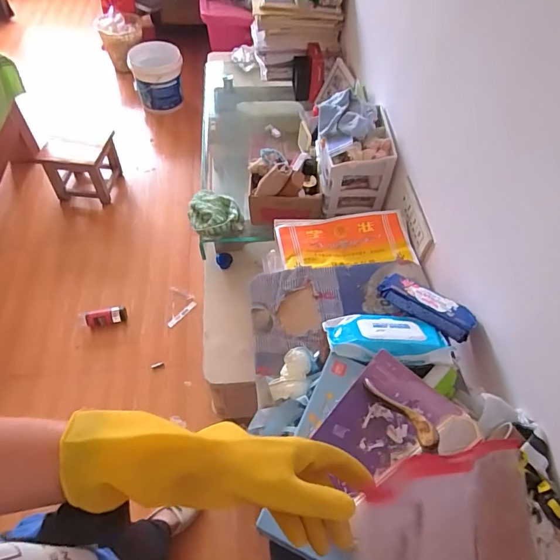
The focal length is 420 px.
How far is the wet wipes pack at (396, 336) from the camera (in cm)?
65.4
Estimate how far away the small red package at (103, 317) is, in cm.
150.3
